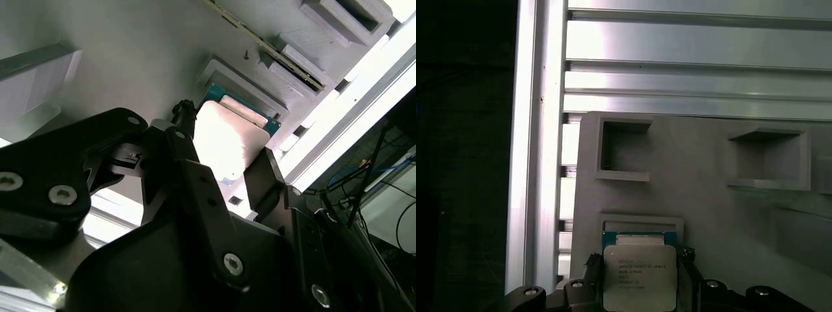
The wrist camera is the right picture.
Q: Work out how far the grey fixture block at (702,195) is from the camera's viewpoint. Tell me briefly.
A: Looks like 185 mm.
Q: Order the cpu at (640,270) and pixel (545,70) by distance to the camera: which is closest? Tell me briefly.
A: The cpu at (640,270) sits closer.
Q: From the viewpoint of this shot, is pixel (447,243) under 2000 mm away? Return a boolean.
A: true
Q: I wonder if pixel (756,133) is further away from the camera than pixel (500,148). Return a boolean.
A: false
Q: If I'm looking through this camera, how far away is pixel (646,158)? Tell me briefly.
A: Depth: 186 mm.
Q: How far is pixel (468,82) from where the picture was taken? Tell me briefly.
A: I'd estimate 1025 mm.
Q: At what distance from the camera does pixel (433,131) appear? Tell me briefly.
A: Around 1018 mm.
